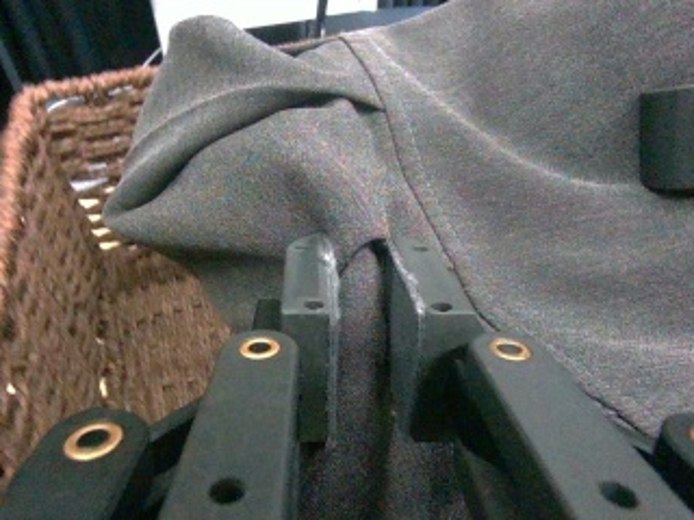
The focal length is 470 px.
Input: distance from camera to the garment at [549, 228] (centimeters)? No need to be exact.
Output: Approx. 12 cm
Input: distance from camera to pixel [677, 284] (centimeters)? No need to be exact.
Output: Approx. 11 cm
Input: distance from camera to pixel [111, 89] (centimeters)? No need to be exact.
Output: Approx. 23 cm
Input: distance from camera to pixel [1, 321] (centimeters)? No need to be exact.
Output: Approx. 12 cm
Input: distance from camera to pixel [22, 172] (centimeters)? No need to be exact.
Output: Approx. 18 cm
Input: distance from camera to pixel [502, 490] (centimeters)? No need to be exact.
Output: Approx. 6 cm
